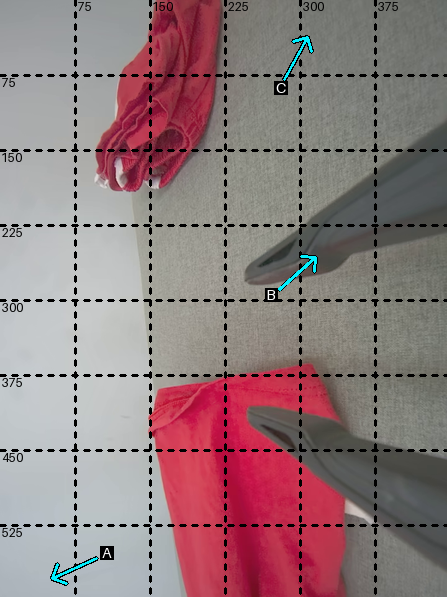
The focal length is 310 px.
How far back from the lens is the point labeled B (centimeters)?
8.3
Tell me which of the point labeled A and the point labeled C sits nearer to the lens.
point labeled C
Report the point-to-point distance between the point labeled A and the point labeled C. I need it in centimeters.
76.6
